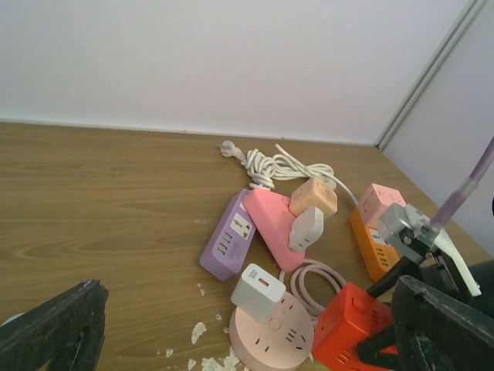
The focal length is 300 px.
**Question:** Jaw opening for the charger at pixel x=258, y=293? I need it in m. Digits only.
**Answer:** 0.047

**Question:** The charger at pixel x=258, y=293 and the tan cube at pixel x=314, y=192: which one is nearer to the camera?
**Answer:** charger

